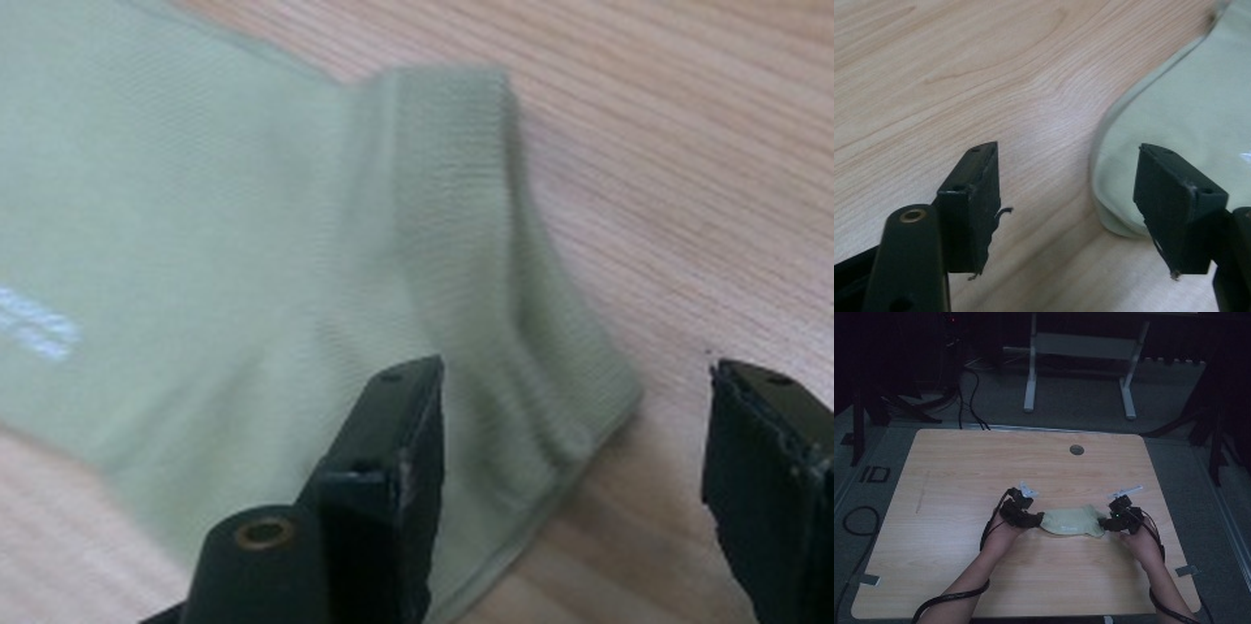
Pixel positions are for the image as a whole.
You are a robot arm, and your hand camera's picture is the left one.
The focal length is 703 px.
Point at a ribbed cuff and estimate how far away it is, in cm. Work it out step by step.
Pixel: (471, 242)
Edge pixels: (490, 68), (538, 526)
Size in the image = √((538 - 490)² + (526 - 68)²) = 461 px
True size ≈ 8.2 cm
Distance = focal length · true size / size in the image = 703 · 8.2 / 461 = 12.5 cm
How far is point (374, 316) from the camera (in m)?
0.108
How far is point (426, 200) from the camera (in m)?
0.125
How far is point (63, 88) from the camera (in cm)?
13.7
